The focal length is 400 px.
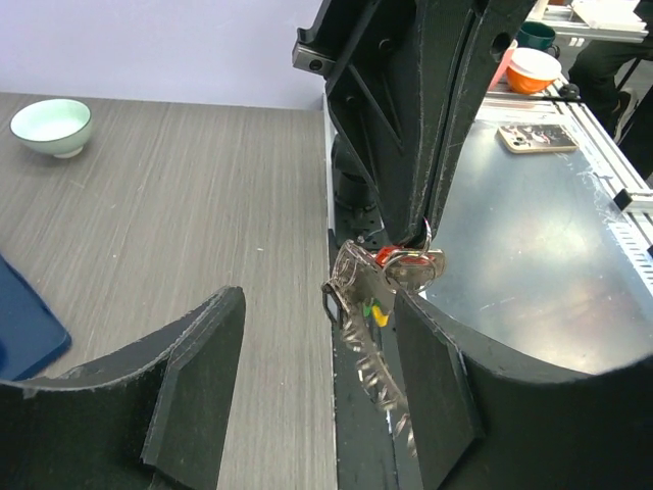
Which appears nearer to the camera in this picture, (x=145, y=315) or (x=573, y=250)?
(x=145, y=315)

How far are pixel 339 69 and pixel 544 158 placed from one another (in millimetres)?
703

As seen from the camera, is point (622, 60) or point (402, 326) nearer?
point (402, 326)

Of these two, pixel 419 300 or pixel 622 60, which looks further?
pixel 622 60

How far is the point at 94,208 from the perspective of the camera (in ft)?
1.889

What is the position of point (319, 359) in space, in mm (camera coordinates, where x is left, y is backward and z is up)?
(9, -464, -131)

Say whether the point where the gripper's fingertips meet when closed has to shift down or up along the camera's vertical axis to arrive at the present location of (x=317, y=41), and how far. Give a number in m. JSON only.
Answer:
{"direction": "up", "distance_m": 0.110}

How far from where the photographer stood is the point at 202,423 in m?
0.099

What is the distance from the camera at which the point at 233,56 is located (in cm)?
73.0

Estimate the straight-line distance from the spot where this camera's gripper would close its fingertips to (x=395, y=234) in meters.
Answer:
0.039

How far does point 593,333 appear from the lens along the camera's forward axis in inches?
20.42

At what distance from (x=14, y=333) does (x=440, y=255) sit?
19.73 inches

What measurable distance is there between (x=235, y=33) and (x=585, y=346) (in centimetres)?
73.0

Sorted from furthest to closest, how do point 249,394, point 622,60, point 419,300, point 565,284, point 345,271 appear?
point 622,60
point 565,284
point 249,394
point 345,271
point 419,300

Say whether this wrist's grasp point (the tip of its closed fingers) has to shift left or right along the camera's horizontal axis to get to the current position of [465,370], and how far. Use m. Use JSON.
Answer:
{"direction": "right", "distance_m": 0.030}

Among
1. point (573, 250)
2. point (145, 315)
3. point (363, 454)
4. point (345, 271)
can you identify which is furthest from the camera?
point (573, 250)

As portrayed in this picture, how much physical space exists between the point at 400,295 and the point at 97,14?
0.788 metres

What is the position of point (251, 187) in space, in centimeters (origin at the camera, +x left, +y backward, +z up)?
(12.0, -63.2, 9.4)

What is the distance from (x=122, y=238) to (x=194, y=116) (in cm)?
29.7

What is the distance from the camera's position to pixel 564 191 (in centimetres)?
69.2

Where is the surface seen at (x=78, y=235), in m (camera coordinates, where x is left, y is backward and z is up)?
(0.342, -0.544, 0.016)

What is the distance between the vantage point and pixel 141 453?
0.067 meters

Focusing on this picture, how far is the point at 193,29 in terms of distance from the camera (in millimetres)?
691

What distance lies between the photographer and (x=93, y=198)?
23.15 inches

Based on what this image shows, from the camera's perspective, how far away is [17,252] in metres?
0.518

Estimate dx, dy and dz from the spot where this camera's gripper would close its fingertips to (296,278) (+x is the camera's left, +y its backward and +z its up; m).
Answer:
(0.038, -0.382, -0.023)

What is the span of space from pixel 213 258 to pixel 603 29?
4.121 ft
